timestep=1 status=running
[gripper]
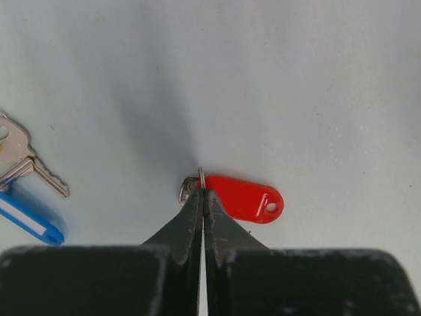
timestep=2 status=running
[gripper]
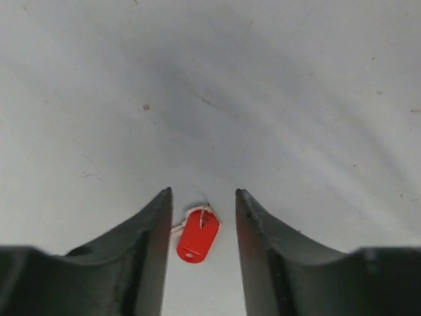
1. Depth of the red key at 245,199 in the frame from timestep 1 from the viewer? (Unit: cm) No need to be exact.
roughly 16cm
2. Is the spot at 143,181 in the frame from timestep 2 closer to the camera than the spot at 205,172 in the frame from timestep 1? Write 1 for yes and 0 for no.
0
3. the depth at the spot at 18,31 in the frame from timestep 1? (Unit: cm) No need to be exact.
roughly 14cm
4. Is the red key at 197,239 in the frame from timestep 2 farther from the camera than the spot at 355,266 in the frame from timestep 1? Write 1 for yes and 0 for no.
1
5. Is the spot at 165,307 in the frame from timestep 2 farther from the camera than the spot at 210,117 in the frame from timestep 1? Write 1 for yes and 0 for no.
1
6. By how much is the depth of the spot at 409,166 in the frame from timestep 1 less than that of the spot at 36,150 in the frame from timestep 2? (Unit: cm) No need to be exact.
5cm
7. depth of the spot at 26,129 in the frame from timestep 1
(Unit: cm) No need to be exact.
roughly 15cm
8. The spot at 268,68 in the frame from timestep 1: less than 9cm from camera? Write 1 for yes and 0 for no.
0
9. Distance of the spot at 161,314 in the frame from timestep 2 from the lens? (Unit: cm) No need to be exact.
roughly 25cm
